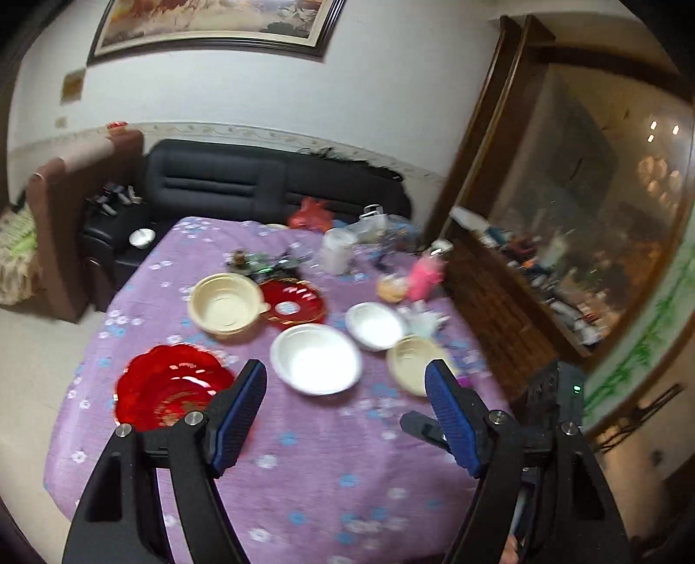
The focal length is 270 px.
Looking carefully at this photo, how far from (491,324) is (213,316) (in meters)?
1.210

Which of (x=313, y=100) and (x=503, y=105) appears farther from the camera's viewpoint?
(x=313, y=100)

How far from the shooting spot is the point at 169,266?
0.556 metres

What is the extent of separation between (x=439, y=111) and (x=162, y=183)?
198.6 centimetres

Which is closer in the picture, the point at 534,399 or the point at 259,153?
the point at 534,399

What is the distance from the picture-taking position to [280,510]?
0.261 metres

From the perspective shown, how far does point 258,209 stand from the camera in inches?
58.63

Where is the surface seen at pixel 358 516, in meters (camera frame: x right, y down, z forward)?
(0.018, 0.322, 0.281)

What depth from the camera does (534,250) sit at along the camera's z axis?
115.2 centimetres

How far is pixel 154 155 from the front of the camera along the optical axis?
1193 millimetres

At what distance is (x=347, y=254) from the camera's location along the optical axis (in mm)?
718

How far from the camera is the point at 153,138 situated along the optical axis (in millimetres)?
1283

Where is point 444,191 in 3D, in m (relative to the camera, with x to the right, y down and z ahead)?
(0.711, -0.723, 1.744)

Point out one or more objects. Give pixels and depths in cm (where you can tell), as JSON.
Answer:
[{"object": "dark sofa", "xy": [260, 183], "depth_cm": 146.1}, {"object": "purple flowered tablecloth", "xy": [303, 456], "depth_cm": 34.2}, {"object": "mirror", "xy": [565, 208]}, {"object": "large white bowl", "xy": [315, 359], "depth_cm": 50.0}, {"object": "pink bottle", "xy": [426, 273], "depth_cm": 71.1}, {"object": "small white bowl", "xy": [375, 325], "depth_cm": 61.9}]

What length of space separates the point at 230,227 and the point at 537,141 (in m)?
1.764

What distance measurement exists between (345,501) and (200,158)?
1751 millimetres

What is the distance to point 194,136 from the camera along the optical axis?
1.378 m

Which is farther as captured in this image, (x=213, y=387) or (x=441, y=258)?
(x=441, y=258)
